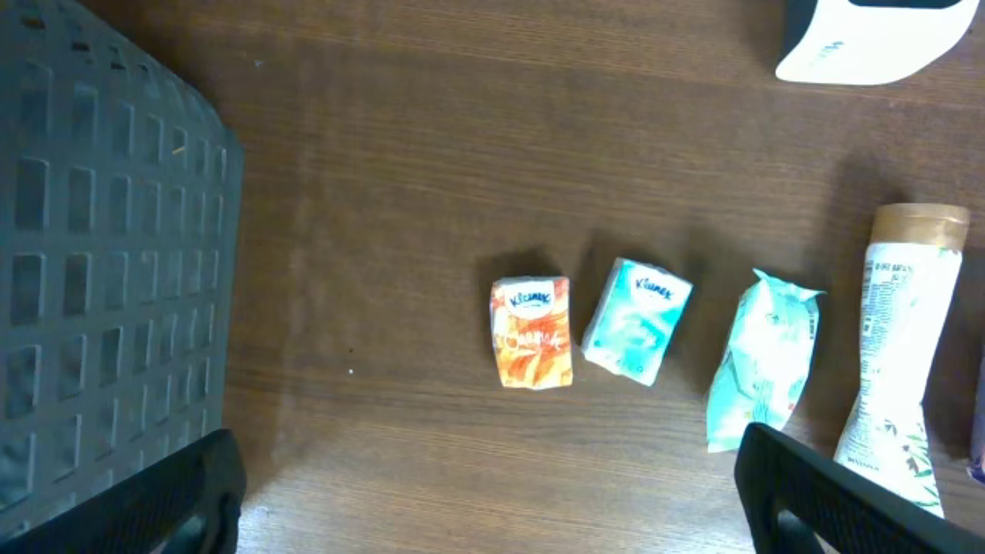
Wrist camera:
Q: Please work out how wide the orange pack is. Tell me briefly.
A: Probably around 0.052 meters.
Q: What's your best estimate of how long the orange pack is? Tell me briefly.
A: 0.078 meters end to end.
